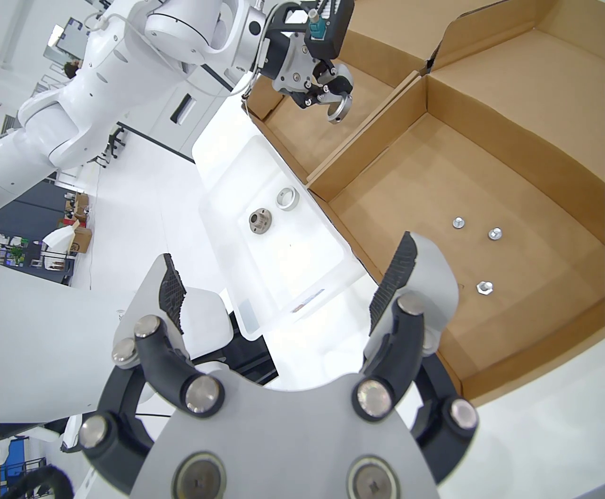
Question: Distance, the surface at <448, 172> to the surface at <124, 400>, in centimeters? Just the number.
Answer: 37.6

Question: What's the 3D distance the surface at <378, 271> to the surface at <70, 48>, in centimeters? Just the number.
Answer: 611.0

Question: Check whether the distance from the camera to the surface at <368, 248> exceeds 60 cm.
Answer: No.

